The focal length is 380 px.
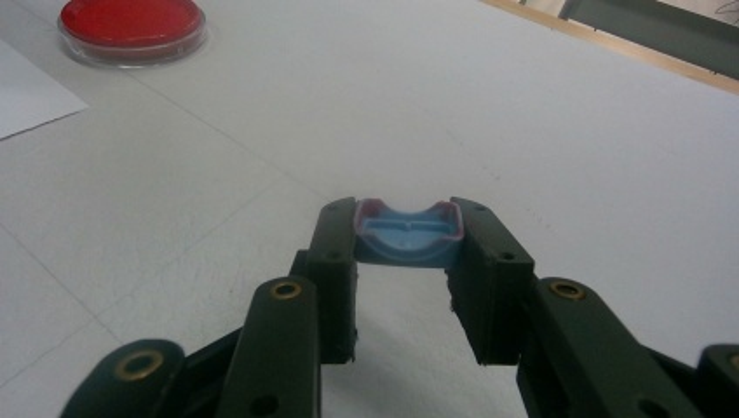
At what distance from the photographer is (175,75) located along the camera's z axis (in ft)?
0.717

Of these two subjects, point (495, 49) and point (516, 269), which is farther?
point (495, 49)

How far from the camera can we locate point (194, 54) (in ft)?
0.773

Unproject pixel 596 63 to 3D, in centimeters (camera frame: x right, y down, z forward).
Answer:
(18.4, -11.7, 30.4)

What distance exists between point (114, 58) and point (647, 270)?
0.295m

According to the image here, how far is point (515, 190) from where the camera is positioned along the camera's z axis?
0.634 feet

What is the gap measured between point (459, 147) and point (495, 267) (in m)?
0.149

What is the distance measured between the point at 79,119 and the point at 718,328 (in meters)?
0.302

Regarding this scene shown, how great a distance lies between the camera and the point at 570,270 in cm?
16.4

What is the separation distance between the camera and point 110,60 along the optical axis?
0.214 meters

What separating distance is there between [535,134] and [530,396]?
0.192 m

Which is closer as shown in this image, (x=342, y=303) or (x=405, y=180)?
(x=342, y=303)

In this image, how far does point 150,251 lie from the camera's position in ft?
0.471

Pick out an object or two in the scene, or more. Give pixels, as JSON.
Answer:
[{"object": "shallow blue cap", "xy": [406, 232]}]

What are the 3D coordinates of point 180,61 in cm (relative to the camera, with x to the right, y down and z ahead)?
(-11.5, -8.9, 22.9)

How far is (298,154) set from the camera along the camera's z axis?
0.621ft

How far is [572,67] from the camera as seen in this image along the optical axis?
0.964 ft

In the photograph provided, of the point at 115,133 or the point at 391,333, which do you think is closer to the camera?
the point at 391,333
